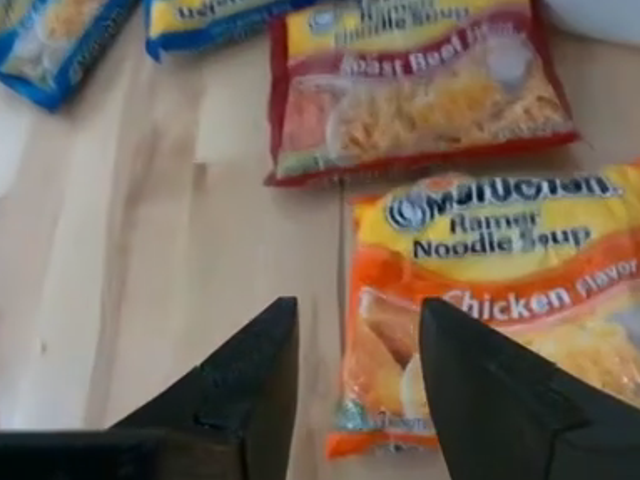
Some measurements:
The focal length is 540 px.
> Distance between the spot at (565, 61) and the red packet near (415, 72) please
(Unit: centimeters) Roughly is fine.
About 8 cm.
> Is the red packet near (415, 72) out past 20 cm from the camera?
Yes.
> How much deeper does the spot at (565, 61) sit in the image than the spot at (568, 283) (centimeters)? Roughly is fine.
About 7 cm.
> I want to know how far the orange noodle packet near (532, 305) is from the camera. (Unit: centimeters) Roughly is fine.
About 20 cm.
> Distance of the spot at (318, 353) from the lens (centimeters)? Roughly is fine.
About 24 cm.
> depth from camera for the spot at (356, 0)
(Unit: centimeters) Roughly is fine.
About 28 cm.
